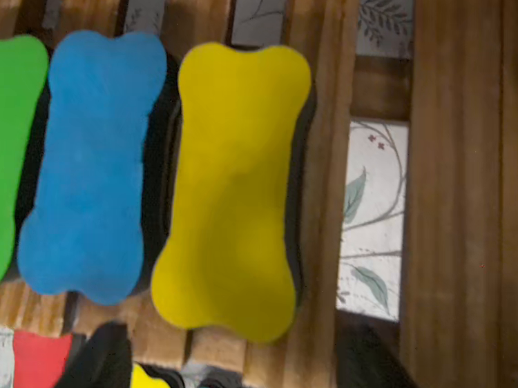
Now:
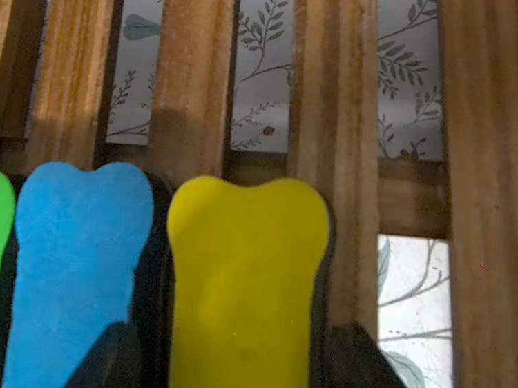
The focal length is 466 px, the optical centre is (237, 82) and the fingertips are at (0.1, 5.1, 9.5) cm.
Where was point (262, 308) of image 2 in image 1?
[251, 144]
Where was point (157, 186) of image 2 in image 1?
[170, 56]
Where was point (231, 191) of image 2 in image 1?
[232, 54]
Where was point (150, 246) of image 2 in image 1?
[162, 97]
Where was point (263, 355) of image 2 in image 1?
[250, 178]
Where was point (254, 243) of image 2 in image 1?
[248, 94]
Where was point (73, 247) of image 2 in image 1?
[97, 97]
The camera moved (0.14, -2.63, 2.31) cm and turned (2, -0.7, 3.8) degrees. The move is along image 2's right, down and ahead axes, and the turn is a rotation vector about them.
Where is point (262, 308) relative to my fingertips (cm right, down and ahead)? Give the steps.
In image 1: (251, 144)
Lens distortion: small
Corrected for the turn = (251, 144) rotated by (-2, 0.7, -3.8) degrees = (261, 159)
Parallax in y = 159 - 308 = -149 px
Pixels from centre = 159 - 82 = 77 px
Depth = (focal length × move down - pixels from centre × move ahead) / parallax = (466 × (-2.63) - 77 × 2.31) / (-149) = (-1225.58 - 177.87) / (-149) = -1403.45 / (-149) = 9.4 cm
Right of the camera ≈ 0.5 cm
Down from the camera ≈ 4.3 cm
Offset = (right, down, depth) - fingertips = (0.5, 4.3, 9.4) - (0.1, 5.1, 9.5) = (0.4, -0.8, -0.1) cm
Between the fingers? yes
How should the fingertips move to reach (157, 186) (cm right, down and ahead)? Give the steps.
In image 1: (170, 56)
Lens distortion: small
Corrected for the turn = (170, 56) rotated by (-2, 0.7, -3.8) degrees = (175, 77)
Parallax in y = 77 - 186 = -109 px
Pixels from centre = 77 - 82 = -5 px
Depth = (focal length × move down - pixels from centre × move ahead) / parallax = (466 × (-2.63) - (-5) × 2.31) / (-109) = (-1225.58 - (-11.55)) / (-109) = -1214.03 / (-109) = 11.1 cm
Right of the camera ≈ -1.9 cm
Down from the camera ≈ 2.3 cm
Offset = (right, down, depth) - fingertips = (-1.9, 2.3, 11.1) - (0.1, 5.1, 9.5) = (-2.0, -2.8, 1.6) cm
Between the fingers? no
